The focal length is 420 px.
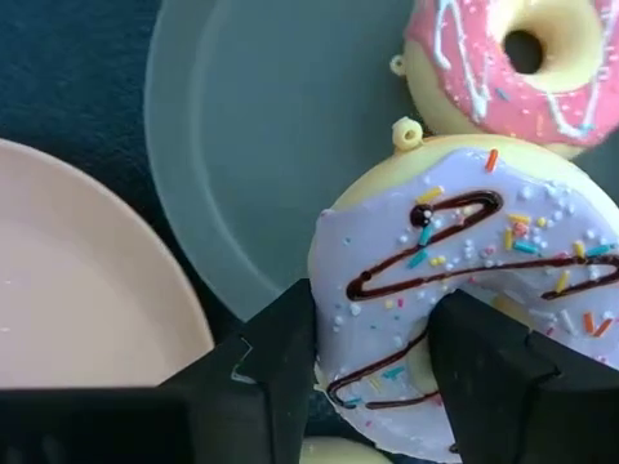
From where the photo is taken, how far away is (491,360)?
0.233 feet

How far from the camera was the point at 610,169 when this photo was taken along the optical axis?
15.6 centimetres

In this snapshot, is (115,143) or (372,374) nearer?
(372,374)

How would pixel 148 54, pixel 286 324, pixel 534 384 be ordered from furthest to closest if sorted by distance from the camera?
pixel 148 54, pixel 286 324, pixel 534 384

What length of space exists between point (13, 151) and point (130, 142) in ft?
0.128

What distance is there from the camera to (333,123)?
16.8 centimetres

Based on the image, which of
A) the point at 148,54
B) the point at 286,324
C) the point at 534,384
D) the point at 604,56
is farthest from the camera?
the point at 148,54

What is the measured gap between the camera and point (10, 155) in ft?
0.513

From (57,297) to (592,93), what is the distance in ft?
0.703

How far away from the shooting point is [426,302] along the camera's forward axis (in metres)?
0.089

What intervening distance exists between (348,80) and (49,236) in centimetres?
13.7

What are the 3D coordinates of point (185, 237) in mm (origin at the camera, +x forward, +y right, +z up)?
(160, -46, -2)

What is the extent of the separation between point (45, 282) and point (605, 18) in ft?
0.753

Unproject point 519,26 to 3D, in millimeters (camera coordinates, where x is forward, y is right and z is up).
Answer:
(138, 72, 70)

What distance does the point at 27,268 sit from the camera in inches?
7.14

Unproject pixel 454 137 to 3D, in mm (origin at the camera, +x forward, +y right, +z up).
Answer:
(89, 32, 21)

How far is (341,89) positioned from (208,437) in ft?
0.492

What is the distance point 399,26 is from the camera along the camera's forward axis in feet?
0.533

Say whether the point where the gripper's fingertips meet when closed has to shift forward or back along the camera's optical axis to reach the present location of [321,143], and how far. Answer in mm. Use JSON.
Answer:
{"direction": "forward", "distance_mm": 61}

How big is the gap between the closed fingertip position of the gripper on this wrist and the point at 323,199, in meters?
0.071

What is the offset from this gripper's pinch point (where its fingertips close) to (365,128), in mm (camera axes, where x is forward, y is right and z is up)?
(59, 4, 60)

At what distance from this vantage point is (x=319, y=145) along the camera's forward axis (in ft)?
0.554

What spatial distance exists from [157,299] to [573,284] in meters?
0.146

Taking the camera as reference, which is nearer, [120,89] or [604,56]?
[604,56]

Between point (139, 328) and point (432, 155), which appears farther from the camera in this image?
point (139, 328)

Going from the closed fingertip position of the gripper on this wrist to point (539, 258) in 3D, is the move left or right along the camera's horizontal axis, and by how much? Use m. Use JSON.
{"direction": "right", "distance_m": 0.030}

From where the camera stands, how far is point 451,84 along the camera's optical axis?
0.433 ft
